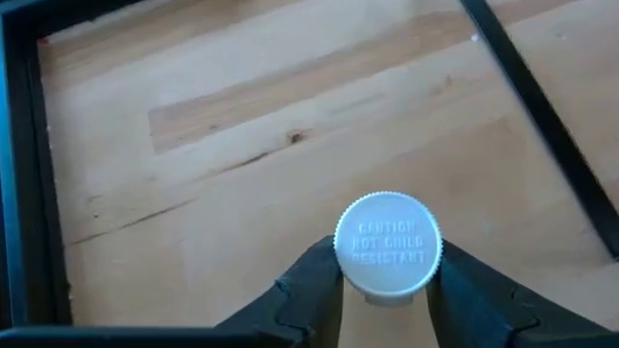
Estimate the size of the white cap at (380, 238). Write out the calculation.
Real size: about 2.6 cm
Endpoints: (349, 207), (426, 283)
Size in pixels = sqrt((426 - 349)^2 + (283 - 207)^2) = 108 px
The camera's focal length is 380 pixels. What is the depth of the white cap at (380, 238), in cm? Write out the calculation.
Depth = focal length * real size / size in pixels = 380 * 2.6 / 108 = 9.1 cm
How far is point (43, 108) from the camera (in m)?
0.194
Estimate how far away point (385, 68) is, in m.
0.186
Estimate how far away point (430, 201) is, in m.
0.165
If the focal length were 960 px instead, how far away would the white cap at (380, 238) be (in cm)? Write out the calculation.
Depth = focal length * real size / size in pixels = 960 * 2.6 / 108 = 23.1 cm
